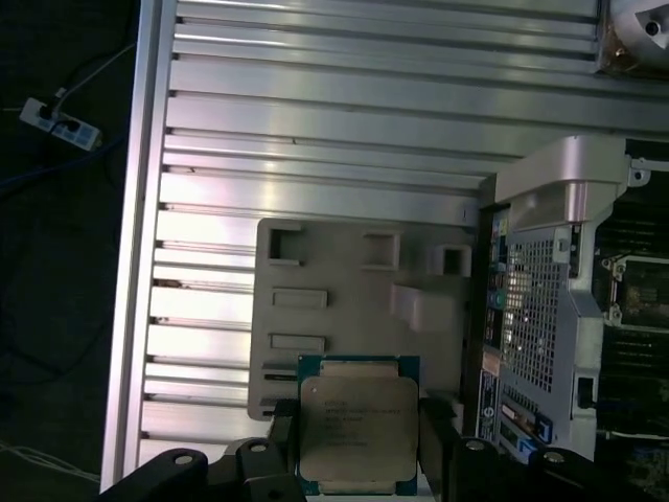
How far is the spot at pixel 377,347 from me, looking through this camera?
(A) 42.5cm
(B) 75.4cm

A

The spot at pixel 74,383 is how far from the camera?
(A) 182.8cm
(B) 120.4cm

B

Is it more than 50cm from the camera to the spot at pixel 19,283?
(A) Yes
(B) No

A

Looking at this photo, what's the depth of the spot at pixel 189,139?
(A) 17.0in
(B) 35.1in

A

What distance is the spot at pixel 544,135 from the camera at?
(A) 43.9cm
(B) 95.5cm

A

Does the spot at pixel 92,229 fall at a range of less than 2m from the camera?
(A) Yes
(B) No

A

